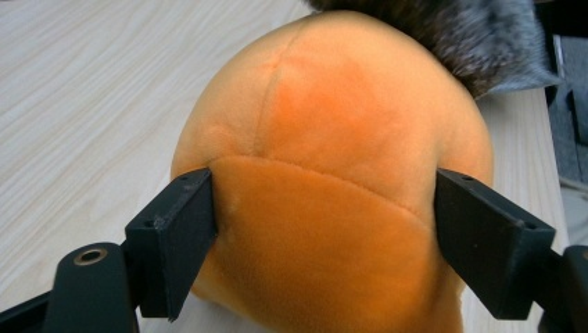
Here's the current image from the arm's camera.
<question>Distance of pixel (266, 194) from the lens? A rough figure will do.</question>
<answer>0.09 m</answer>
<question>distance camera pixel (497, 163)
A rough figure will do.</question>
<answer>0.19 m</answer>
<question>How far is pixel (519, 183) from where the picture was taken? A rough figure will do.</question>
<answer>0.18 m</answer>
<question>From where the camera stands, is pixel (472, 25) or pixel (156, 303) closer?</question>
<answer>pixel (156, 303)</answer>
<question>Check: pixel (501, 304) nearer than 0.04 m to camera? (Y/N)</question>
<answer>N</answer>
